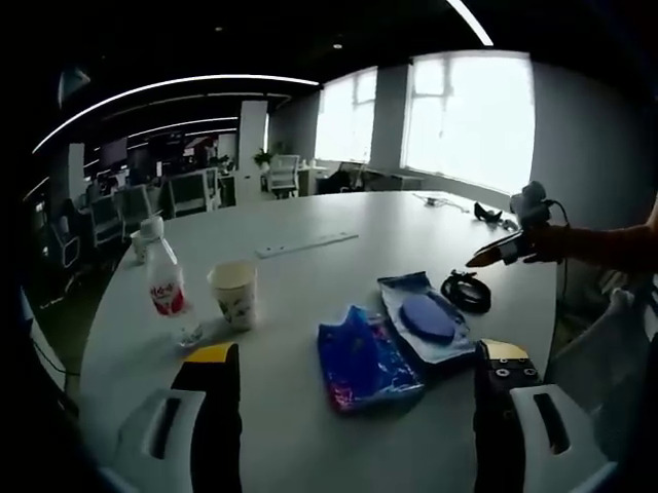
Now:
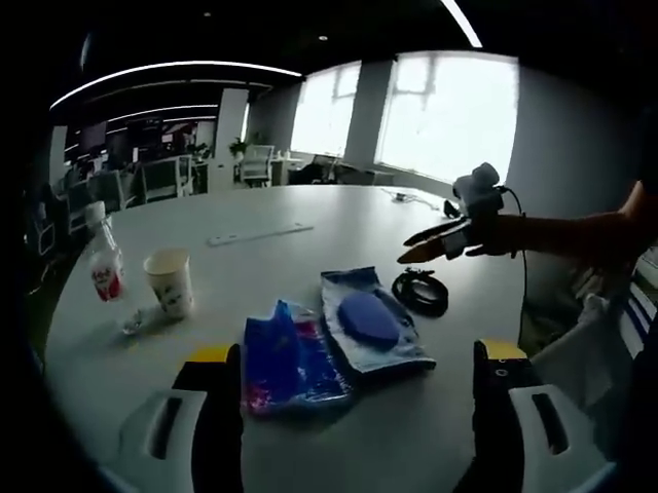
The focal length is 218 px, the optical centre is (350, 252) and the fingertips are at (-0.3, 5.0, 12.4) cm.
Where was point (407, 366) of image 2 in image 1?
[466, 357]
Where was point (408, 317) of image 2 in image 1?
[460, 316]
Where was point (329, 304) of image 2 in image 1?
[391, 307]
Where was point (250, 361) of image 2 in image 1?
[326, 363]
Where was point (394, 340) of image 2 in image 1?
[451, 336]
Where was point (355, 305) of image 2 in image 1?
[413, 307]
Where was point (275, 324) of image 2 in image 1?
[347, 328]
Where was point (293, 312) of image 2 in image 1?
[366, 316]
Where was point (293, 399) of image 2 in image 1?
[378, 392]
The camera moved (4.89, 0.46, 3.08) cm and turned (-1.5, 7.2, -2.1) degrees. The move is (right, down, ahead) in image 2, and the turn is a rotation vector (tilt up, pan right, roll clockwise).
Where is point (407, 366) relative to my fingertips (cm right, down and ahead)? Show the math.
In image 1: (466, 357)
Lens distortion: too large to triangulate
Depth ≈ 21.5 cm
Right of the camera ≈ 6.4 cm
Down from the camera ≈ 12.7 cm
Offset = (right, down, depth) - fingertips = (6.4, 12.7, 21.5) - (-0.3, 5.0, 12.4) = (6.7, 7.7, 9.1) cm
Is that point where the fingertips would close? no
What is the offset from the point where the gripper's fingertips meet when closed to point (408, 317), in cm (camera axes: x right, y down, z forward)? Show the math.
In image 1: (460, 316)
Lens distortion: too large to triangulate
Depth ≈ 30.7 cm
Right of the camera ≈ 8.7 cm
Down from the camera ≈ 9.7 cm
Offset = (right, down, depth) - fingertips = (8.7, 9.7, 30.7) - (-0.3, 5.0, 12.4) = (9.0, 4.7, 18.3) cm
Is that point where the fingertips would close? no
